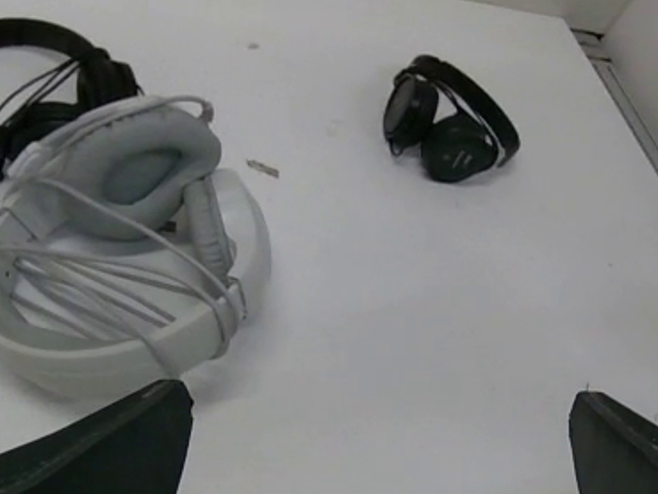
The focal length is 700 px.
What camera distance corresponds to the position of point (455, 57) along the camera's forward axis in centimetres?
88.9

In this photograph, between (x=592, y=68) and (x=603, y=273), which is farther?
(x=592, y=68)

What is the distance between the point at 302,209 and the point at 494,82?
374 millimetres

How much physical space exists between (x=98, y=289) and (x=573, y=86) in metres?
0.72

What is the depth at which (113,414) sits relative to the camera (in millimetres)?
122

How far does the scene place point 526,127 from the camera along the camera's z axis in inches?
33.85

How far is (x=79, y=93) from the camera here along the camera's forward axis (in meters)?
0.59

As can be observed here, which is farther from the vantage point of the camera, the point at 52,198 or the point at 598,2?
the point at 598,2

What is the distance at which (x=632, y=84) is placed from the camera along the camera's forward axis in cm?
106.7

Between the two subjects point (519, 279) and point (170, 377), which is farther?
point (519, 279)

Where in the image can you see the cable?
(50, 243)

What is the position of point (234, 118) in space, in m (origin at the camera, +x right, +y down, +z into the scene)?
(-0.087, -0.120, 0.692)

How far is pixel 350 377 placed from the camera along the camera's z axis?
0.56m

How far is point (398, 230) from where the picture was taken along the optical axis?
0.68 metres

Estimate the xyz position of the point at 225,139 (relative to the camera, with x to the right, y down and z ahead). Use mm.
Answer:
(-93, -97, 670)

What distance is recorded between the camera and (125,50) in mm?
693

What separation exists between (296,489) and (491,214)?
0.38 meters

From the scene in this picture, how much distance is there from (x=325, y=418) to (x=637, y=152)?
2.060 feet
